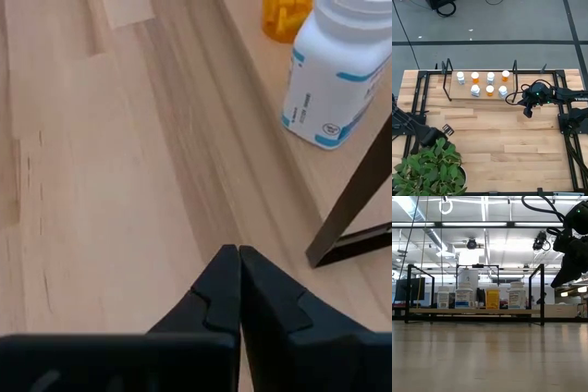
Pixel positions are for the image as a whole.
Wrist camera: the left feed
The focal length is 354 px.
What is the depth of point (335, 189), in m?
0.184
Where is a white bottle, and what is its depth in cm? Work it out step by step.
Location: (340, 71)
Opposite edges: (296, 35), (379, 79)
Size in pixels = sqrt((379 - 296)^2 + (79 - 35)^2) = 94 px
Physical size: about 4.0 cm
Depth = focal length * physical size / size in pixels = 354 * 4.0 / 94 = 15.1 cm
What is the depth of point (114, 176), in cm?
25.0
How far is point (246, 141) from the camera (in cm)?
25.3
